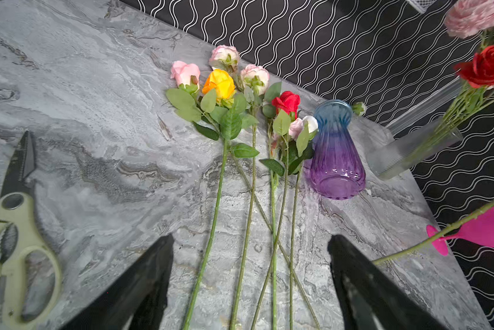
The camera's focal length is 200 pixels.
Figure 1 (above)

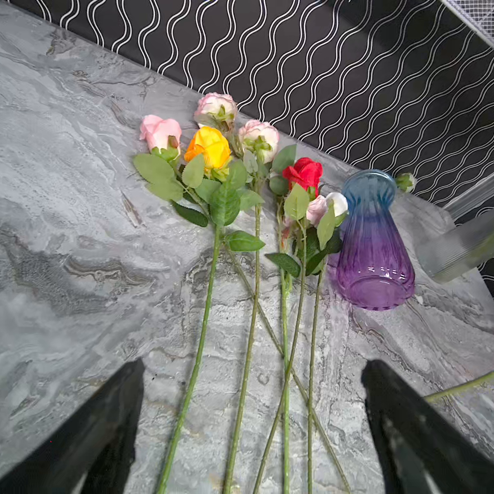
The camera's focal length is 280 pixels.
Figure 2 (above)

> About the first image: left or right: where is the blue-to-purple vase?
Right
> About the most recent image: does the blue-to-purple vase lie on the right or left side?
Right
